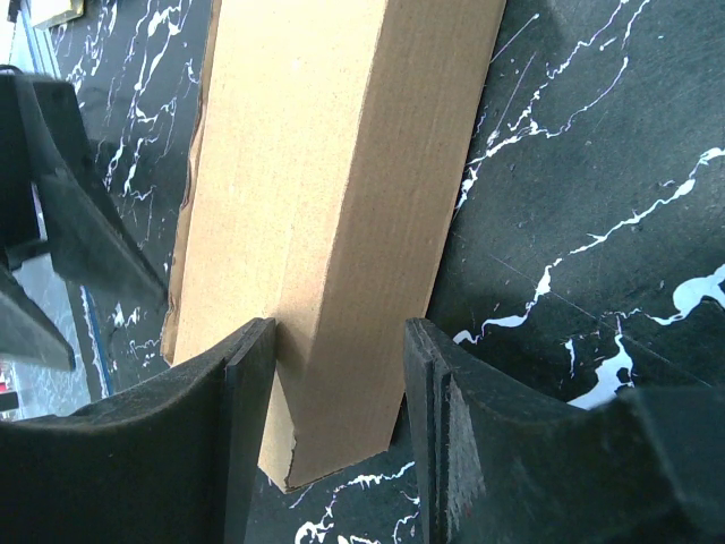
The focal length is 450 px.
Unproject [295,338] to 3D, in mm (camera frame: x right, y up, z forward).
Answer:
(-22, -20, 141)

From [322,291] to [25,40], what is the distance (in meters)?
0.71

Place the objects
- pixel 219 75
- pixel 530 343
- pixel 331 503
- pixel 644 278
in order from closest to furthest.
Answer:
pixel 644 278, pixel 530 343, pixel 219 75, pixel 331 503

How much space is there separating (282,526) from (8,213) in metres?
0.21

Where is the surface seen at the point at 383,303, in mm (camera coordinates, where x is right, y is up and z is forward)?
(7, -9, 148)

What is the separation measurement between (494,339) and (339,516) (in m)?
0.12

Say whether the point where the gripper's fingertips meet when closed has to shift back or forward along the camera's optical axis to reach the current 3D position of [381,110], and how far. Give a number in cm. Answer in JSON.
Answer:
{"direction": "back", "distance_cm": 2.4}

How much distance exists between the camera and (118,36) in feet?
1.22

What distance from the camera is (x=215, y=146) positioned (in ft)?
0.56

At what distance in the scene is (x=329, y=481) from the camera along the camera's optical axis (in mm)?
211

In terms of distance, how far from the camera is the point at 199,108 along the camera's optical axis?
18.0 centimetres

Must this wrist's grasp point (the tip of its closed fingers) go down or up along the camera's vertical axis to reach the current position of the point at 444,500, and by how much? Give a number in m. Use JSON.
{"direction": "down", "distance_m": 0.035}

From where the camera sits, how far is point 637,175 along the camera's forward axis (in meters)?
0.12

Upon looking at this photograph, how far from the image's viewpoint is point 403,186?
13.9cm

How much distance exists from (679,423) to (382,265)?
0.369ft

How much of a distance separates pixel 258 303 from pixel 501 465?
0.11m

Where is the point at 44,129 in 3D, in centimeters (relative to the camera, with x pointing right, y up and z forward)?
(-14.7, 6.8, 20.3)

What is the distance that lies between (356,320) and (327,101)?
2.62 inches

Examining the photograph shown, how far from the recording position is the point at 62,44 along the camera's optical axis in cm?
47.9

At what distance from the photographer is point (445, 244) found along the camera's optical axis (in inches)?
6.46

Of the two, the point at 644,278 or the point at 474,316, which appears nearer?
the point at 644,278

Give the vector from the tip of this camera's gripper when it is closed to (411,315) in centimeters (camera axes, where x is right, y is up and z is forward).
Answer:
(2.5, 0.3, 1.0)

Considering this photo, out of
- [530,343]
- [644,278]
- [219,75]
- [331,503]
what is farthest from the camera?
[331,503]

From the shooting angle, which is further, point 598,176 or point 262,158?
point 262,158

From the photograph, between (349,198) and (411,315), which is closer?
(349,198)

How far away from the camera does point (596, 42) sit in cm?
12.8

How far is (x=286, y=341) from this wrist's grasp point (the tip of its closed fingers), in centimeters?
1.8
